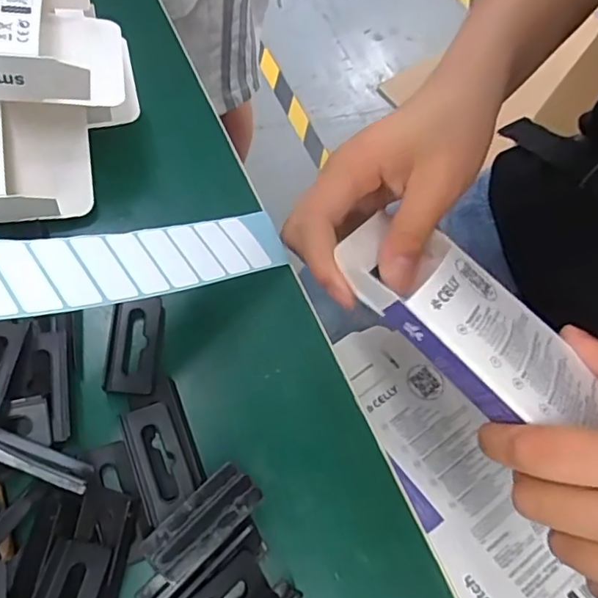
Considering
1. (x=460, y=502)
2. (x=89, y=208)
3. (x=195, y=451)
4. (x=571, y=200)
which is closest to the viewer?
(x=195, y=451)

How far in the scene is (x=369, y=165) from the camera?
281mm

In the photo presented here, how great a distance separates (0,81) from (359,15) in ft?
4.484

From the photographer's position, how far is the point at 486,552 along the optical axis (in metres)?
0.368

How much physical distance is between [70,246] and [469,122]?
203 mm

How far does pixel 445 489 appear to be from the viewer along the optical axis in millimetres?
379

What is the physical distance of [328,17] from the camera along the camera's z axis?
1.407 m

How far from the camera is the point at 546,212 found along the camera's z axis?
1.690ft

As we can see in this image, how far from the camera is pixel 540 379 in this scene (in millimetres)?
258

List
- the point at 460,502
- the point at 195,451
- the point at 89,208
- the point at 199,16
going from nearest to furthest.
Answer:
the point at 195,451 → the point at 89,208 → the point at 460,502 → the point at 199,16

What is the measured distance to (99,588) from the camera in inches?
7.68

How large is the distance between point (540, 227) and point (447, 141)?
0.262 meters

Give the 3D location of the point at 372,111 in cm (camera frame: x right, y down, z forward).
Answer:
(14.9, -42.5, 132.2)

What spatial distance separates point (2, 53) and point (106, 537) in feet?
0.666

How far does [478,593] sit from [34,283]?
1.038ft

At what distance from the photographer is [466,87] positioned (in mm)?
299

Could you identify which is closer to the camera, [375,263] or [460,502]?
[375,263]

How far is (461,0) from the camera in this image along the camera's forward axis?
5.028 feet

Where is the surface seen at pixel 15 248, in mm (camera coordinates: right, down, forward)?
(-94, -17, 170)

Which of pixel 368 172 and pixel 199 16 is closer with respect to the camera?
pixel 368 172

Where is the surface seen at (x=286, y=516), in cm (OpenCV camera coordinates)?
(-0.8, 9.1, 24.2)

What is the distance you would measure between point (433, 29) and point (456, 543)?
1.350 metres

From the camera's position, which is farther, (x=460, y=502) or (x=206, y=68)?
(x=206, y=68)
